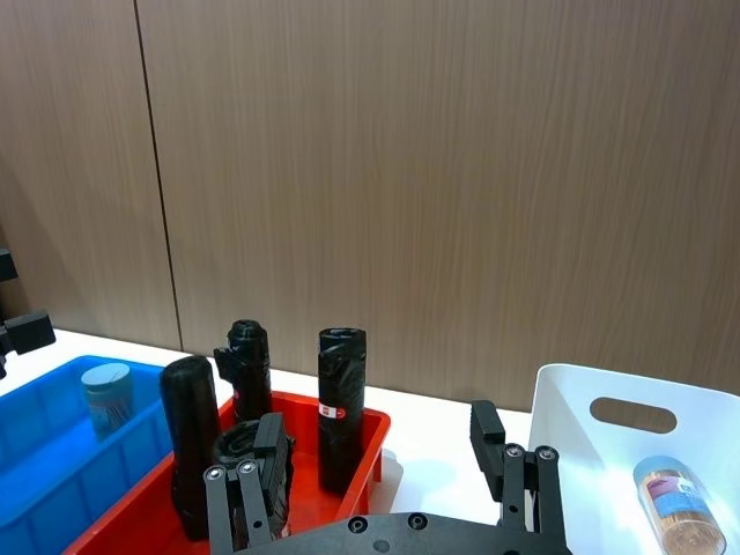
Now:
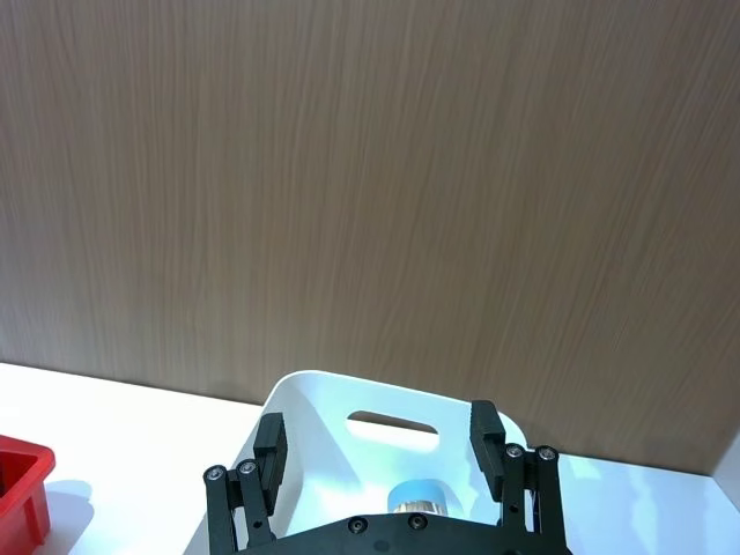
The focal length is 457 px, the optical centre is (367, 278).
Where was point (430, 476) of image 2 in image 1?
[670, 454]
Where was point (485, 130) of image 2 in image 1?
[691, 169]
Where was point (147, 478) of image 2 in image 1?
[430, 451]
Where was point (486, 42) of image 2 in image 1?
[688, 106]
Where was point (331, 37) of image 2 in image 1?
[561, 120]
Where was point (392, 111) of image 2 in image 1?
[610, 165]
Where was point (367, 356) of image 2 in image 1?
[591, 362]
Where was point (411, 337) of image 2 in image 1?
[631, 343]
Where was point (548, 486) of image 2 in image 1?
on the gripper
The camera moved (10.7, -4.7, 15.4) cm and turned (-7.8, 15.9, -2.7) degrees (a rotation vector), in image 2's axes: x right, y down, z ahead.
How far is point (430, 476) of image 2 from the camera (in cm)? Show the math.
Match in image 1: (670, 454)
Lens distortion: small
Without the rotation = (670, 454) rotated by (7.8, -15.9, 2.7) degrees = (499, 378)
Shift in y = 378 - 476 = -98 px
Pixels from centre = 378 - 278 = 100 px
Depth = (focal length * move down - pixels from centre * move ahead) / shift = (457 * (-4.7) - 100 * 15.4) / (-98) = (-2147.9 - 1540) / (-98) = -3687.9 / (-98) = 37.6 cm
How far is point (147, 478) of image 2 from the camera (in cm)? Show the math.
Match in image 1: (430, 451)
Lens distortion: small
Without the rotation = (430, 451) rotated by (7.8, -15.9, 2.7) degrees = (296, 383)
Shift in x = 296 - 147 = 149 px
Pixels from centre = 296 - 367 = -71 px
Depth = (focal length * move right - pixels from centre * move ahead) / shift = (457 * 10.7 - (-71) * 15.4) / 149 = (4889.9 - (-1093.4)) / 149 = 5983.3 / 149 = 40.2 cm
